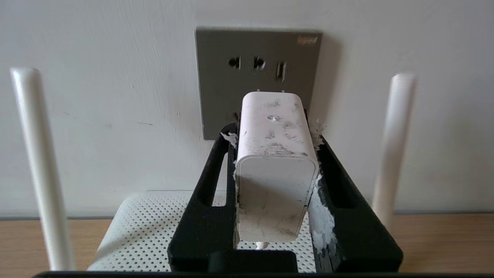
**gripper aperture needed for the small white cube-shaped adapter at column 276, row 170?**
0.028 m

